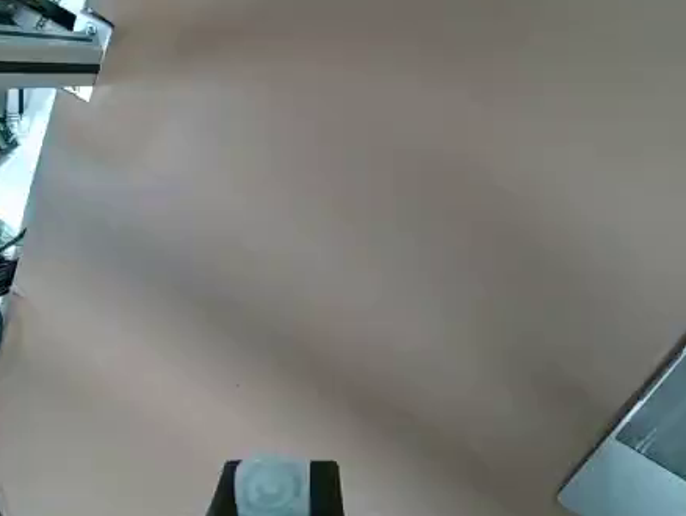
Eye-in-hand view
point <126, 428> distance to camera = 70.2 cm
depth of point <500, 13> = 46.6 cm
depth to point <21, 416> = 75.3 cm
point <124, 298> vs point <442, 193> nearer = point <442, 193>
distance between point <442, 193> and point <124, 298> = 36.1 cm
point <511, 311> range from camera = 52.5 cm
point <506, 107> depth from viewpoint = 48.3 cm
